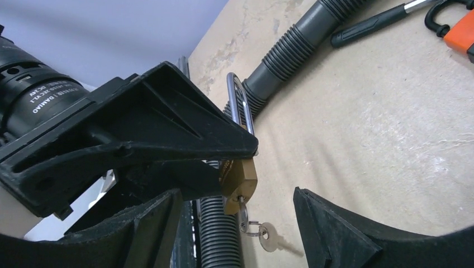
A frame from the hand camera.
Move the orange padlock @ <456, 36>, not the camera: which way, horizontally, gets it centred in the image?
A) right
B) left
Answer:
B) left
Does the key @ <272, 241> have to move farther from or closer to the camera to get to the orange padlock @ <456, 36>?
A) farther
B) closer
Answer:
B) closer
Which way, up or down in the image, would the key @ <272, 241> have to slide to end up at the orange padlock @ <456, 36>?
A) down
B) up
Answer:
B) up
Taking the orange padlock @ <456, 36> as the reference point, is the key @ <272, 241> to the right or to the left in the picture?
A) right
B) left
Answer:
B) left
